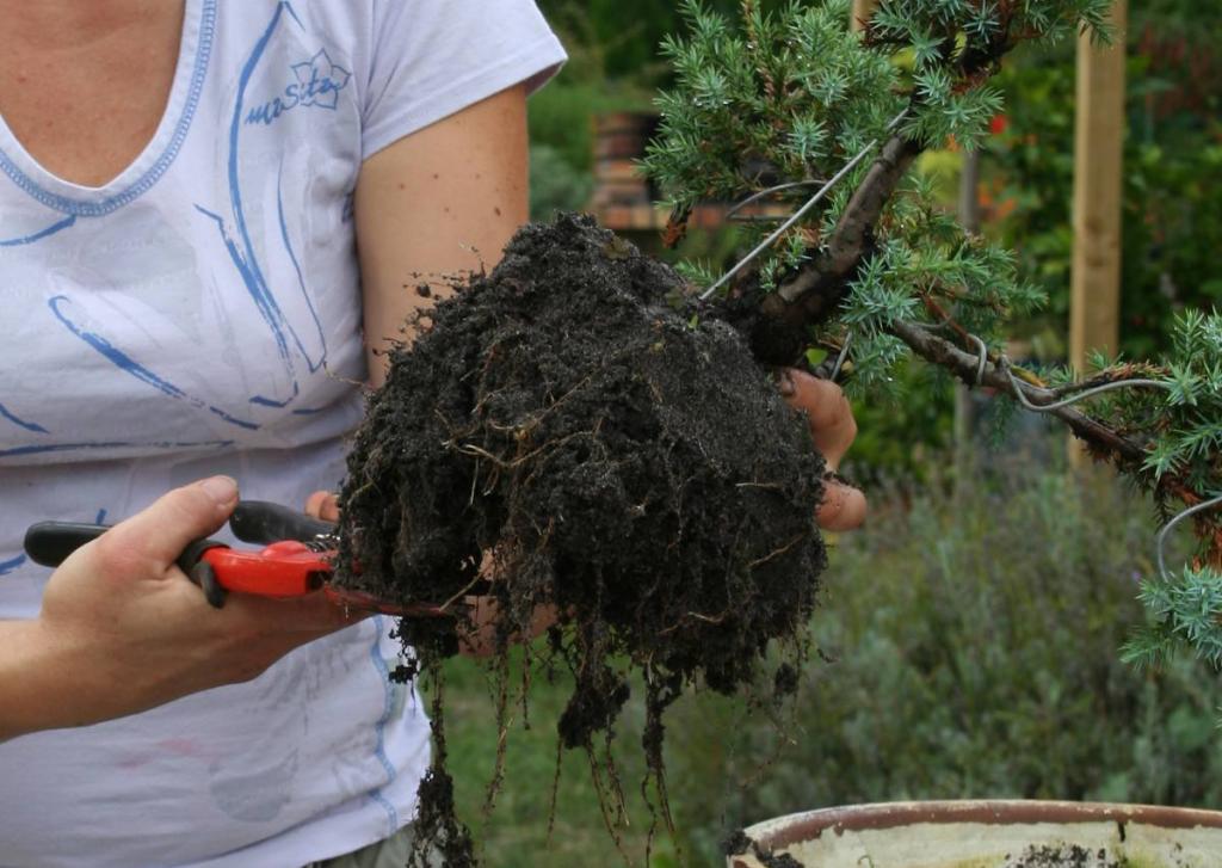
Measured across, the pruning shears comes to 50 mm.
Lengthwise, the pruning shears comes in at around 192 mm.
